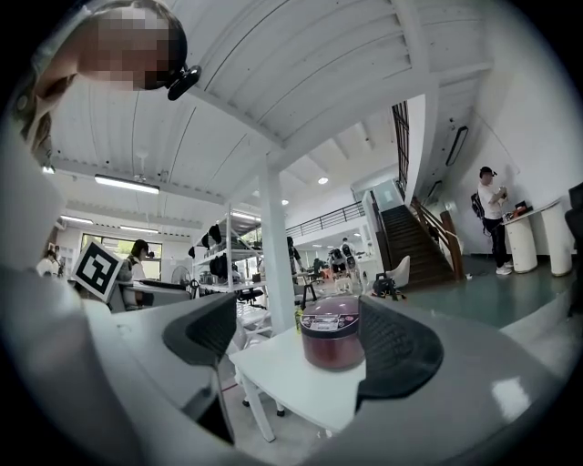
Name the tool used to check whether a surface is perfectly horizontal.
A spirit level.
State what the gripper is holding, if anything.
Nothing; its fingers are open.
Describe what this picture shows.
A fisheye view past two dark gripper fingers shows a dark red rice cooker on a white table in a large workshop-like room with a staircase, shelves and several people.
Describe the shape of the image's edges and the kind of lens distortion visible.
Dark rounded corners with fisheye distortion.
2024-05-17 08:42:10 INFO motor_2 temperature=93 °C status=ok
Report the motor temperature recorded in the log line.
The recorded motor temperature is 93 °C.
Measure the spot at pixel x=302, y=229 to the spot at pixel x=274, y=135, straight line. Measure in feet. No need to be exact.
21
Find the real distance, not the image one, between the rice cooker at x=332, y=330 and the spot at pixel x=200, y=200. Measure in feet. No need to be exact.
10
